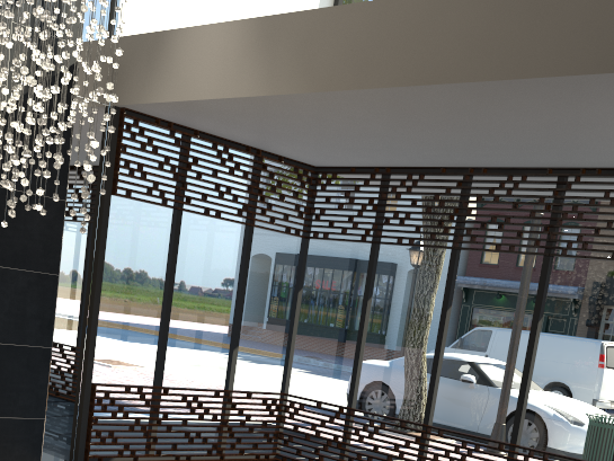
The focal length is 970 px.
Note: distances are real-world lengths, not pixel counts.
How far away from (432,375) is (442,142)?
198cm

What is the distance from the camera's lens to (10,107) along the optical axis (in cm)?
616

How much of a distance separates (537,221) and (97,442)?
12.9ft

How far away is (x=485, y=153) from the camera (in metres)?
7.63

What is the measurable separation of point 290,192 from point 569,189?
8.88 feet

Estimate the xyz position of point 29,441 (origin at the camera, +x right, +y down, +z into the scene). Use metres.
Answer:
(-2.17, 1.60, 7.41)

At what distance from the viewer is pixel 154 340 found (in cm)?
828

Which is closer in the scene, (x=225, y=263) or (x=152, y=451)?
(x=152, y=451)

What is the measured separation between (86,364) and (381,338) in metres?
2.62

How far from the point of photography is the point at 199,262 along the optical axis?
339 inches

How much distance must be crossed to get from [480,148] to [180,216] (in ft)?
8.32

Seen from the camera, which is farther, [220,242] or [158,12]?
[220,242]

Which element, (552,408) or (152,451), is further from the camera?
(152,451)

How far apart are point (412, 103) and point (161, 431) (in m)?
3.61

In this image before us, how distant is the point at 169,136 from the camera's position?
822cm

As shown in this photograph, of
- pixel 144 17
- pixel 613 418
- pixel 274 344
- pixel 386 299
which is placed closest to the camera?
pixel 613 418

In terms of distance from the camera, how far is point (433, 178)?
8.62 meters

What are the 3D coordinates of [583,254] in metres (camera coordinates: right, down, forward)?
(2.08, 0.19, 7.54)

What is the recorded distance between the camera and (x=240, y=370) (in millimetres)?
9007

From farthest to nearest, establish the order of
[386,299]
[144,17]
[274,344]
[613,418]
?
[274,344] > [386,299] > [144,17] > [613,418]

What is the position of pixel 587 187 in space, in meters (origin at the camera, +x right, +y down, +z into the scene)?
(2.10, -0.30, 7.62)

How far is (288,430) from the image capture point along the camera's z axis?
361 inches

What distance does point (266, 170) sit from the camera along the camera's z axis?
9002mm
